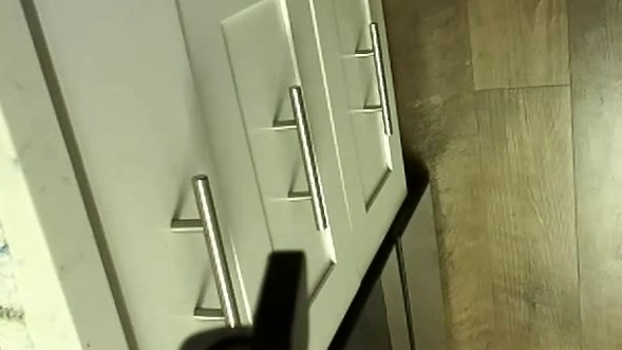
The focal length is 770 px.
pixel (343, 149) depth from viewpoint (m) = 0.97
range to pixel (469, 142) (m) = 1.32
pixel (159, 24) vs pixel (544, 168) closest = pixel (159, 24)
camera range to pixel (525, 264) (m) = 1.38
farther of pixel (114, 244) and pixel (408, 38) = pixel (408, 38)
